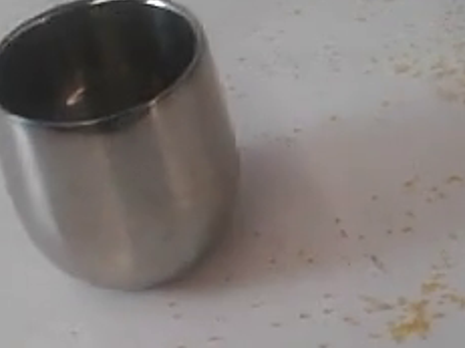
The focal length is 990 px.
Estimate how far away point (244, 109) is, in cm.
39.0
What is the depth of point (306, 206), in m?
0.344
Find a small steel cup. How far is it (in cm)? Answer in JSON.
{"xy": [115, 137], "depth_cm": 27.4}
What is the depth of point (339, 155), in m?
0.361
